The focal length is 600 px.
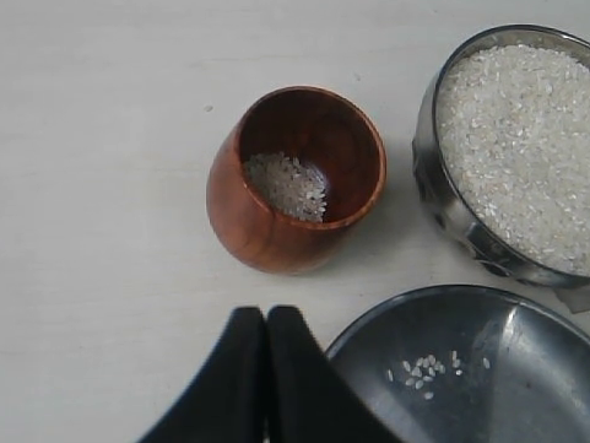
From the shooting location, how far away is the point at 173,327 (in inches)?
11.24

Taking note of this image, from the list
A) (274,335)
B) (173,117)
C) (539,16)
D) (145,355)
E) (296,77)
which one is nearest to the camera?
(274,335)

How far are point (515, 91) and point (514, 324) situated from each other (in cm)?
12.1

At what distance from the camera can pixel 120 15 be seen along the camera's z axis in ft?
1.104

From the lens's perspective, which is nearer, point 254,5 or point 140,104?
point 140,104

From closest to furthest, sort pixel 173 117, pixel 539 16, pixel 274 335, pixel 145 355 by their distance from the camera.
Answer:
pixel 274 335 < pixel 145 355 < pixel 173 117 < pixel 539 16

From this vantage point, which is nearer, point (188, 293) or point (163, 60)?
point (188, 293)

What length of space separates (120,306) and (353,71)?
0.196m

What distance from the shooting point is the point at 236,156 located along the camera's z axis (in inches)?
9.27

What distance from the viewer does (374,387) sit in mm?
300

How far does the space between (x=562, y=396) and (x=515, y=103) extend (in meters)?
0.151

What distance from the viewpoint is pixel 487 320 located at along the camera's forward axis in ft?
1.060

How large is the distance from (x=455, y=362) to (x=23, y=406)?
20.5 centimetres

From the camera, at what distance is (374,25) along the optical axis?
38.5cm

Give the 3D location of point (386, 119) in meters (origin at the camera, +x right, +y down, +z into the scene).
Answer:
(0.055, -0.061, 0.361)

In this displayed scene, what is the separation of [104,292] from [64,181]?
6.1 centimetres

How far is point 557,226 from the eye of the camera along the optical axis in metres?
0.290

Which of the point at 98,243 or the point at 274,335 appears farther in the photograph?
the point at 98,243

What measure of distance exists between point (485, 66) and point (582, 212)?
3.48 inches

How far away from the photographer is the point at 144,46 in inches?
13.14

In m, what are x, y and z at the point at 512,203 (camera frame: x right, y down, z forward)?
(0.101, -0.009, 0.290)

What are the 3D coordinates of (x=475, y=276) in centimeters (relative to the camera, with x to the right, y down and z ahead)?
(9.7, 3.0, 33.7)

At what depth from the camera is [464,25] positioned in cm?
40.5
